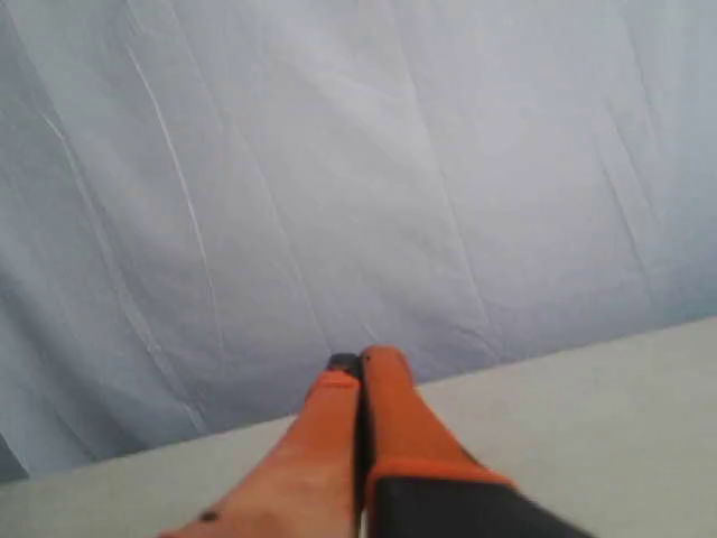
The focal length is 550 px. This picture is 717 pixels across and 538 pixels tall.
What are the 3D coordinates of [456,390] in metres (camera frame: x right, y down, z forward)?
(0.119, 0.172, 0.656)

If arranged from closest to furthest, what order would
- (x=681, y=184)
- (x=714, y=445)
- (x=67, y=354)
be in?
1. (x=714, y=445)
2. (x=681, y=184)
3. (x=67, y=354)

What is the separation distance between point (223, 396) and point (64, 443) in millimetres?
317

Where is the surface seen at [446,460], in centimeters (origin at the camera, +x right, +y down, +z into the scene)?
(1.2, 3.0, 7.7)

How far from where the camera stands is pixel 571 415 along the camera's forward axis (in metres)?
0.543

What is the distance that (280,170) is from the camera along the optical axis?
0.784 metres

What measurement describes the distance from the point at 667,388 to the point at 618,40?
408 mm

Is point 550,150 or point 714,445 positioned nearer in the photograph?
point 714,445

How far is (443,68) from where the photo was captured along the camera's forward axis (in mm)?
715

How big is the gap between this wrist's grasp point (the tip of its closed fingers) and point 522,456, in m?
0.442

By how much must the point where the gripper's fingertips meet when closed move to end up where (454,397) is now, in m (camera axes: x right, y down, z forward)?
(0.112, 0.142, 0.521)

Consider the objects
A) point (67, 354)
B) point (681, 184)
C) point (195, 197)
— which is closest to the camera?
point (681, 184)

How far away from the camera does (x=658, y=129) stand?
2.251ft

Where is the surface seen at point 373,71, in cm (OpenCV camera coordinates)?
(2.3, -23.0, 73.1)

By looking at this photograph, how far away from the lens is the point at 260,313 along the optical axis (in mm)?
837

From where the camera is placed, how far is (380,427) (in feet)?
0.290

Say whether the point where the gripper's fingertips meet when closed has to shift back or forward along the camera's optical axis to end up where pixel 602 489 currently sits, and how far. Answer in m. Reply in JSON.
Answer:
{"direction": "forward", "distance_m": 0.320}

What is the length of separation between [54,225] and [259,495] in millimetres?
922

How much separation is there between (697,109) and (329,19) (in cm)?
46.7

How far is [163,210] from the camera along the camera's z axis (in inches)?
32.63

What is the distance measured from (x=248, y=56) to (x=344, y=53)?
13.3 centimetres

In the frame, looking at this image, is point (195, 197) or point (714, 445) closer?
point (714, 445)

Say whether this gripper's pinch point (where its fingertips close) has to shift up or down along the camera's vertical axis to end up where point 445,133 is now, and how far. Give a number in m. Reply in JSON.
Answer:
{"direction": "up", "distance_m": 0.182}

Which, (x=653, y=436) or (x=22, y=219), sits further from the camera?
(x=22, y=219)

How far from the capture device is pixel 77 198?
2.779ft

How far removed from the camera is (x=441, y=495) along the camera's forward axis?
0.068 metres

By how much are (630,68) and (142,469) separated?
0.784 metres
